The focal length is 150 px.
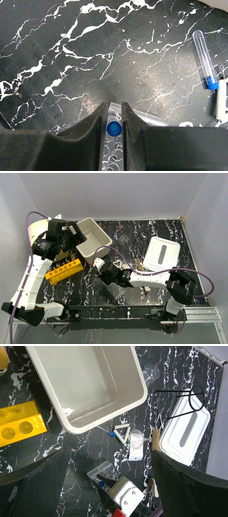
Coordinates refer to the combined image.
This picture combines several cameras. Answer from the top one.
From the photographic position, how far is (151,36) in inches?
8.37

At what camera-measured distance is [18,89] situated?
221mm

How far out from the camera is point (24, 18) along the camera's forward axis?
0.217 meters

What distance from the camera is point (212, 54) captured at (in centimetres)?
21.1

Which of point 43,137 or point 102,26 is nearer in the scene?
point 43,137

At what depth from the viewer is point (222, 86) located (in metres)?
0.203

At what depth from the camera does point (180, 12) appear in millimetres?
210

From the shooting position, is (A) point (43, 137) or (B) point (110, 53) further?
(B) point (110, 53)

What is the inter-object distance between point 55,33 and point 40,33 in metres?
0.020

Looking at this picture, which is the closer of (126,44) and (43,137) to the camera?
(43,137)

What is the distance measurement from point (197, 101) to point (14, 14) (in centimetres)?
28.2

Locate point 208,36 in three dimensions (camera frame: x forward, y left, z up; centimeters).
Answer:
(21.1, -13.4, 6.9)

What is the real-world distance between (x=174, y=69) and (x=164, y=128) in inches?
7.75

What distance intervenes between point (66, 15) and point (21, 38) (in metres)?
0.070

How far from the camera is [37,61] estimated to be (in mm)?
218

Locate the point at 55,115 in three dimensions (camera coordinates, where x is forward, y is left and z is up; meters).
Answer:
(0.220, 0.082, -0.042)

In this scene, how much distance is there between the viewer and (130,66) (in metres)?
0.215

